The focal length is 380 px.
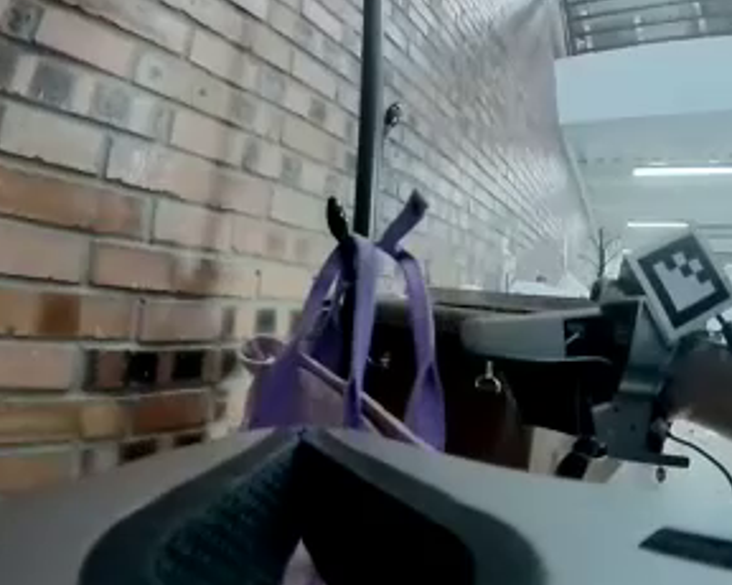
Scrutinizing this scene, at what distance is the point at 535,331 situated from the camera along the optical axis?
0.27 m

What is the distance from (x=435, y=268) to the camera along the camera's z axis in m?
1.10

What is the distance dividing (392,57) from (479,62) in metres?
0.73

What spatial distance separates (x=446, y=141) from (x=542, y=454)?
90.6 centimetres

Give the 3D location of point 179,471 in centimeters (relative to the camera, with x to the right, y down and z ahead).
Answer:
(-4.4, 4.5, 8.4)

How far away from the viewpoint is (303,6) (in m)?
0.57

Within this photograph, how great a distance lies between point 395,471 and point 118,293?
0.42m

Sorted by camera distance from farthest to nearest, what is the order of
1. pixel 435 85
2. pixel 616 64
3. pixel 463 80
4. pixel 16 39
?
pixel 616 64 > pixel 463 80 > pixel 435 85 > pixel 16 39

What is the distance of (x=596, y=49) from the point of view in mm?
3245

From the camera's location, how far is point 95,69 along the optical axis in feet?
1.06

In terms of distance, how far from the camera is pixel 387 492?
82 mm

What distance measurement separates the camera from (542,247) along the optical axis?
100.06 inches

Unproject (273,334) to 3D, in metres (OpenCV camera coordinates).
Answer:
(-0.149, 0.070, 0.611)

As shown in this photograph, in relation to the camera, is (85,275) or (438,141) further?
(438,141)

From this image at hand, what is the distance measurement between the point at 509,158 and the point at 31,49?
1.84 metres

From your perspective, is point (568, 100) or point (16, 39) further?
point (568, 100)

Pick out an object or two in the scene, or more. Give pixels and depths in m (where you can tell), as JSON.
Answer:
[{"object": "backpack", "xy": [354, 354]}, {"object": "pole", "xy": [372, 49], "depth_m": 0.375}]

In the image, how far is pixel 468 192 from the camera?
4.215 feet
